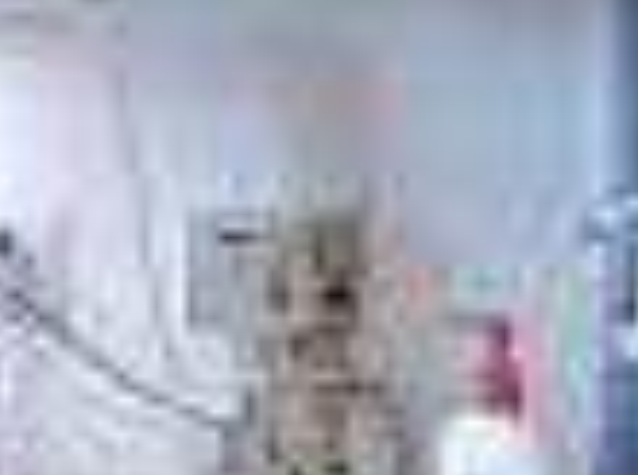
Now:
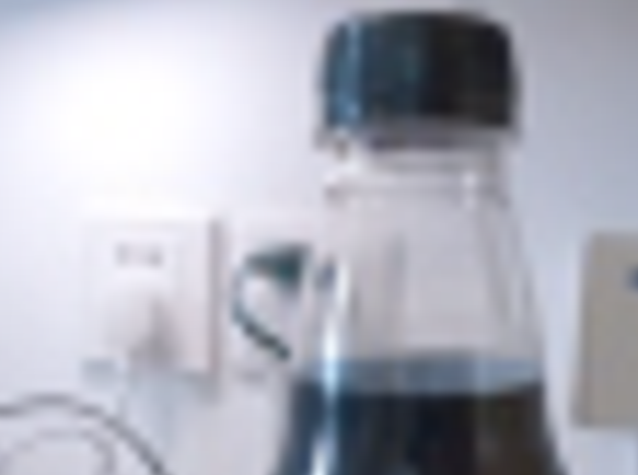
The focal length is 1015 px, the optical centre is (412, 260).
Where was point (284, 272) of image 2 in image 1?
out of view
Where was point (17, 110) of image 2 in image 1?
out of view
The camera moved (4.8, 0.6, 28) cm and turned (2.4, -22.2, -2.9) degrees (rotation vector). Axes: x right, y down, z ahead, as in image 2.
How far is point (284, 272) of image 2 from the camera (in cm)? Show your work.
Match in image 1: out of view, so can't triangulate
Estimated depth ≈ 50.6 cm
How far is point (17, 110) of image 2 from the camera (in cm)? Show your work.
Match in image 1: out of view, so can't triangulate
Estimated depth ≈ 56.2 cm
